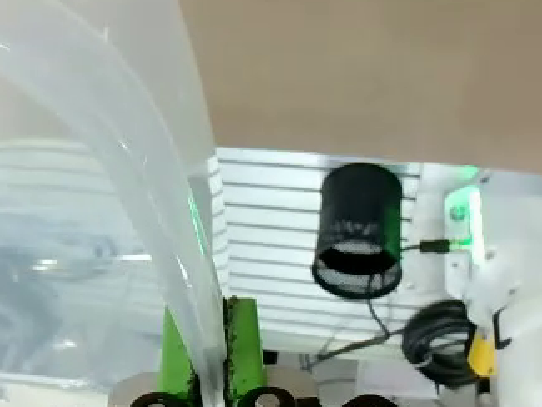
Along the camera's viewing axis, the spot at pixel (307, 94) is 13.4 inches out.
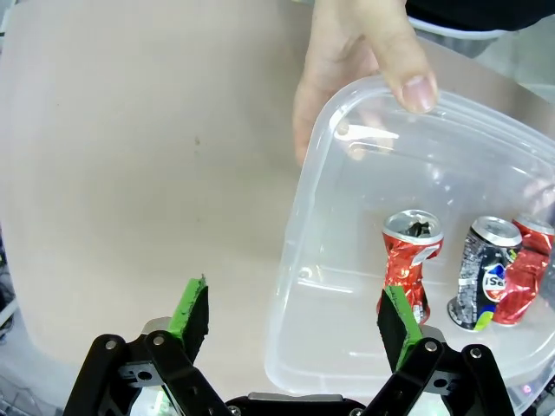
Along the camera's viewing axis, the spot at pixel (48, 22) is 10.5 inches out.
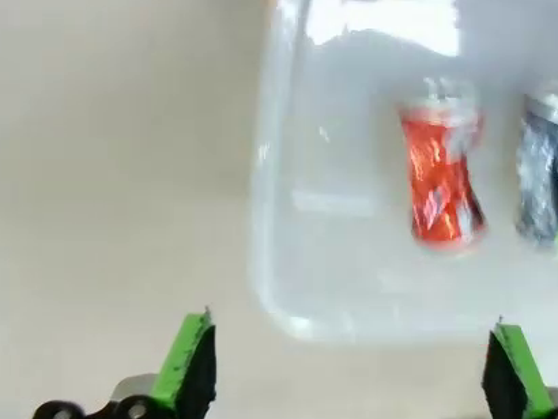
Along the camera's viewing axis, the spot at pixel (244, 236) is 16.9 inches out.
